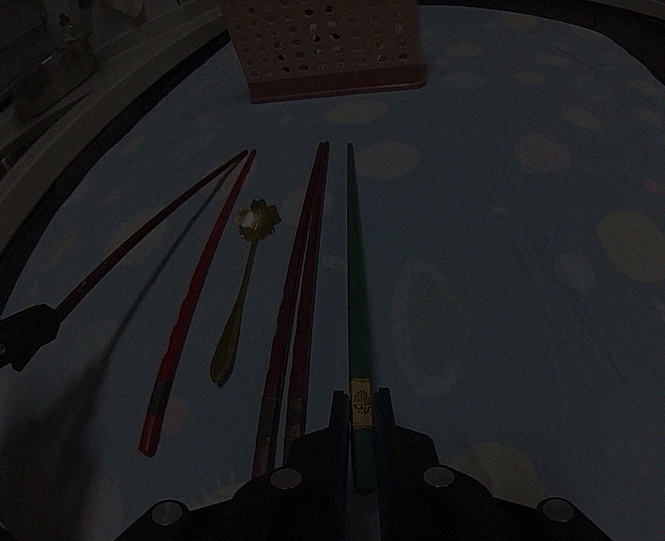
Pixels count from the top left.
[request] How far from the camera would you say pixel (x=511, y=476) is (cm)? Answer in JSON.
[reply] {"estimate_cm": 11.6}
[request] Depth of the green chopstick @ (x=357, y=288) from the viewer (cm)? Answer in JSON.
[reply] {"estimate_cm": 17.9}
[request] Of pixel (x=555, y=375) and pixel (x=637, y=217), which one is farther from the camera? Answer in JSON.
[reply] {"estimate": "pixel (x=637, y=217)"}
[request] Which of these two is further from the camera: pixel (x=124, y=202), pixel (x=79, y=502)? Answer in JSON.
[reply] {"estimate": "pixel (x=124, y=202)"}
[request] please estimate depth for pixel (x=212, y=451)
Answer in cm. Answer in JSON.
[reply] {"estimate_cm": 14.9}
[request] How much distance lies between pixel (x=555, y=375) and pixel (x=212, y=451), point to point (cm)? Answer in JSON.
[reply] {"estimate_cm": 15.1}
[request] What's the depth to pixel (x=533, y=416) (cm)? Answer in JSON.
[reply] {"estimate_cm": 12.8}
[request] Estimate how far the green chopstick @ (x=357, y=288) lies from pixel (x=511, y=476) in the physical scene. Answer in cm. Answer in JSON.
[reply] {"estimate_cm": 10.6}
